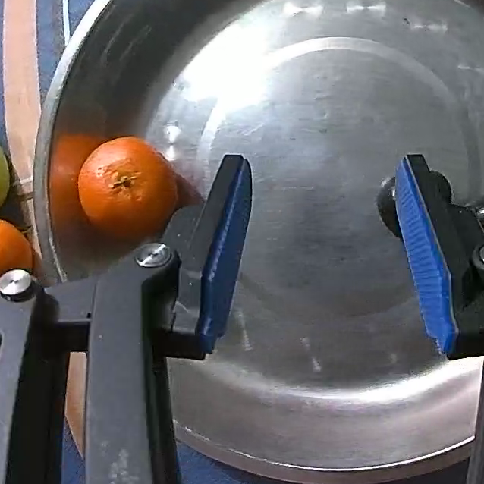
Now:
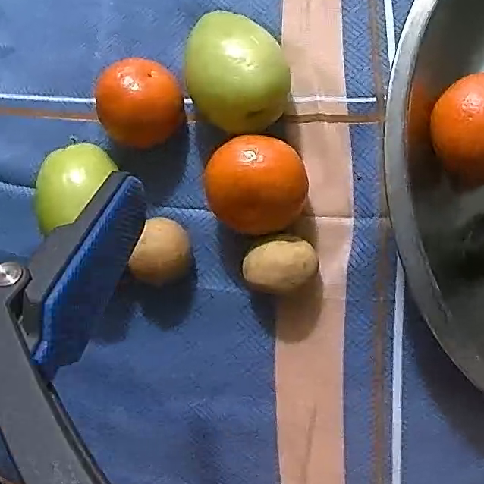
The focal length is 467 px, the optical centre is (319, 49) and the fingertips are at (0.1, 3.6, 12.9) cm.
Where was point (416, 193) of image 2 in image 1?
[69, 257]
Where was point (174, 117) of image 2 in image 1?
out of view
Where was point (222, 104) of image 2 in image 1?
out of view
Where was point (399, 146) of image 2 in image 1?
[45, 221]
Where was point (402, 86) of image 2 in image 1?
[42, 168]
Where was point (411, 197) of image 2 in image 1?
[60, 264]
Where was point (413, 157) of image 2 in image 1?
[61, 228]
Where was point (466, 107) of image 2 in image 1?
[86, 177]
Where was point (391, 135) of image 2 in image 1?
[39, 212]
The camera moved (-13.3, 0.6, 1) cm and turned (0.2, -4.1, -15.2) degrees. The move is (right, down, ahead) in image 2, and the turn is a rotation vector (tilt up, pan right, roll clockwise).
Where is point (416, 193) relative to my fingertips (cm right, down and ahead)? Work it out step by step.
In image 1: (69, 257)
Lens distortion: too large to triangulate
Depth ~ 14.4 cm
Right of the camera ~ 3.1 cm
Down from the camera ~ 4.7 cm
From the fingertips = (right, down, depth) - fingertips = (3.1, 4.7, 14.4) - (0.1, 3.6, 12.9) = (3.0, 1.1, 1.5) cm
Between the fingers? maybe
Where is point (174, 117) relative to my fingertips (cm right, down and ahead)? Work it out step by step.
In image 1: out of view, so can't triangulate
Depth ~ 17.2 cm
Right of the camera ~ -5.6 cm
Down from the camera ~ 2.6 cm
From the fingertips = (right, down, depth) - fingertips = (-5.6, 2.6, 17.2) - (0.1, 3.6, 12.9) = (-5.7, -1.0, 4.3) cm
Between the fingers? no
